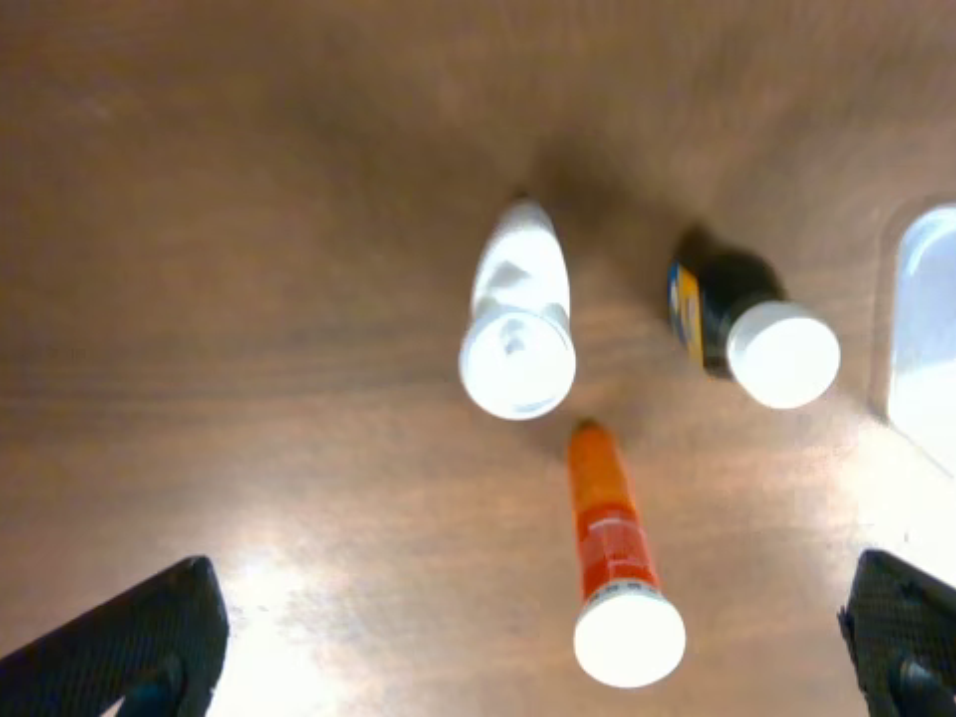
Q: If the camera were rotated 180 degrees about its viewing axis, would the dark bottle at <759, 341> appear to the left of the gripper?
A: Yes
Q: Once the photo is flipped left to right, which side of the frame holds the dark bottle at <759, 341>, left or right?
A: Left
